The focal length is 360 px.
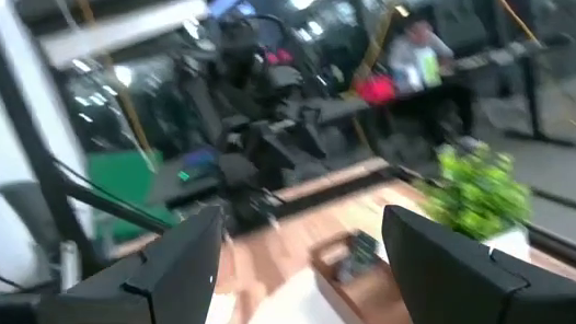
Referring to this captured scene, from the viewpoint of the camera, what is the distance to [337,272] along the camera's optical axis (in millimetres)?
503

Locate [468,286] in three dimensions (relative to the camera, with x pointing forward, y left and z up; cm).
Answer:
(6.9, -3.4, -2.4)

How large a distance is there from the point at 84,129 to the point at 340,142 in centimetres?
249.9

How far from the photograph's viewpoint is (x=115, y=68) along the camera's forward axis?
3.32m

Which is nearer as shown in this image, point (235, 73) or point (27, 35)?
point (235, 73)

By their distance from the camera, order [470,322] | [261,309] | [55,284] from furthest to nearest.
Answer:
[55,284] → [261,309] → [470,322]

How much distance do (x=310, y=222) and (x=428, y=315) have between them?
2.219ft

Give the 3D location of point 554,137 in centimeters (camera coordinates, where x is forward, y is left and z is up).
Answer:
(289.1, -212.5, 19.7)

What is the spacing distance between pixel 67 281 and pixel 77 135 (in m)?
3.20

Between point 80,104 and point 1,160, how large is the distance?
1190 millimetres

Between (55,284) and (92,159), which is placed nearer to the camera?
(55,284)

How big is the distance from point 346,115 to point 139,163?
2.47 m

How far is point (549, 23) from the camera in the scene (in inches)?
148.20

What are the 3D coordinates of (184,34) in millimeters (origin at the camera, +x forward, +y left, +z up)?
(3315, 976, 1202)

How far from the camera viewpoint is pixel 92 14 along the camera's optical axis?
10.225 feet

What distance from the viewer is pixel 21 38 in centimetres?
293.7

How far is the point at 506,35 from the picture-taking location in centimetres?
341.7

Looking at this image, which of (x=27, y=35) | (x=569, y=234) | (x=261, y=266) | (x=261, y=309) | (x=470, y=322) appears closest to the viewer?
(x=470, y=322)

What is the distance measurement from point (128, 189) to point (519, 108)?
12.469 ft

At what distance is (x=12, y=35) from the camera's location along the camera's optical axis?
2.84 metres

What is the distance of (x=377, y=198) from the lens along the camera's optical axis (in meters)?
0.78

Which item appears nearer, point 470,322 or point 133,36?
point 470,322

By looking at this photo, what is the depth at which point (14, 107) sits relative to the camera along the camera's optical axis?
25.62 inches
